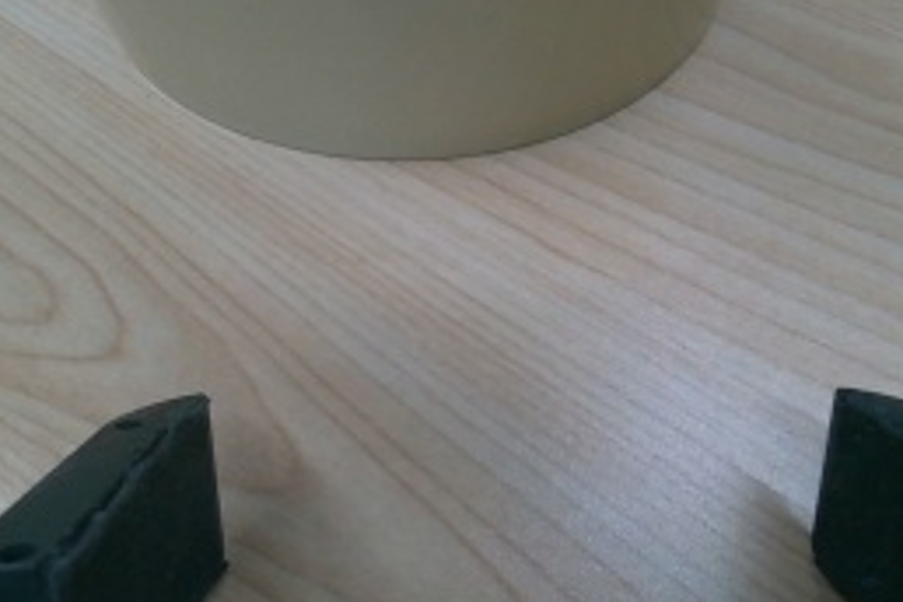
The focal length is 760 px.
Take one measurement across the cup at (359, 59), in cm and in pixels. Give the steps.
Real span ≈ 10.5 cm
Edges: (131, 59), (687, 59)
Apparent span = 687 − 131 = 556 px
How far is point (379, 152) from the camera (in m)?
0.13
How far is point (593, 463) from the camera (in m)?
0.11
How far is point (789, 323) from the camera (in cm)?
11.9
